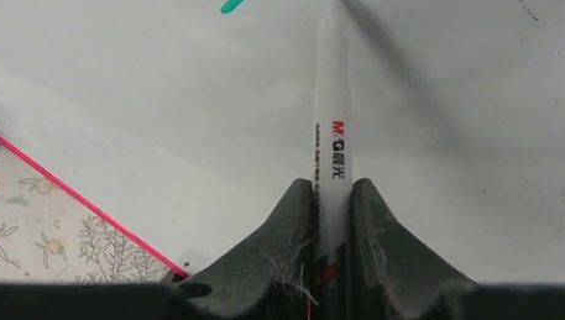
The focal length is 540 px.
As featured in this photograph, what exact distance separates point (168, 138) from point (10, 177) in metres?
0.15

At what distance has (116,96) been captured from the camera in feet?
0.80

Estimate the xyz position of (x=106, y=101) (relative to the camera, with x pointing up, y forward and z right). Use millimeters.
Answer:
(27, 248, -78)

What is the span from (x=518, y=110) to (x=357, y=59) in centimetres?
5.3

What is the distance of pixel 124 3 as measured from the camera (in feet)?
0.65

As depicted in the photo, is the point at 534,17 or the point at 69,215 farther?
the point at 69,215

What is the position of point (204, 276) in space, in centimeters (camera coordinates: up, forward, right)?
(-1.8, 8.5, -1.2)

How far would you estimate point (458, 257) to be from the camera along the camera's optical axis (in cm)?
21.8

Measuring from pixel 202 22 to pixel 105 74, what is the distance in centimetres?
6.6

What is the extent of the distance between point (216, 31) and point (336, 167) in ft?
0.27

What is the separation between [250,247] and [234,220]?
17.8 cm

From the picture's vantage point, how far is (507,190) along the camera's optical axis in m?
0.18

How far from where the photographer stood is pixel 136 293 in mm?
35

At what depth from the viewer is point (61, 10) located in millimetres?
217

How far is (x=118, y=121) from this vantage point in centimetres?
25.5

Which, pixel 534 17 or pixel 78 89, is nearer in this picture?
pixel 534 17

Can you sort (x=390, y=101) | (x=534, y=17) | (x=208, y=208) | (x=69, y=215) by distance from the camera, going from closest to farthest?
(x=534, y=17) < (x=390, y=101) < (x=208, y=208) < (x=69, y=215)

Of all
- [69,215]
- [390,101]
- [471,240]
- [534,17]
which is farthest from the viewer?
[69,215]

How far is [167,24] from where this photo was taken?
0.648ft

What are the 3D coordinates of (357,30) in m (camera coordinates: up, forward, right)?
(0.041, 0.163, 0.024)

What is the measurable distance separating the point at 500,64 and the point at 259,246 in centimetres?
9.7

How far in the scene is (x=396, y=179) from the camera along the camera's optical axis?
0.666ft
